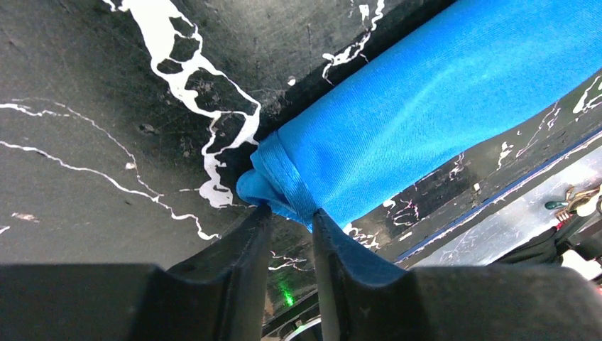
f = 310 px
The left/right gap between the gripper fingers and the cloth at pixel x=500, y=55 measures 7 centimeters to the right.
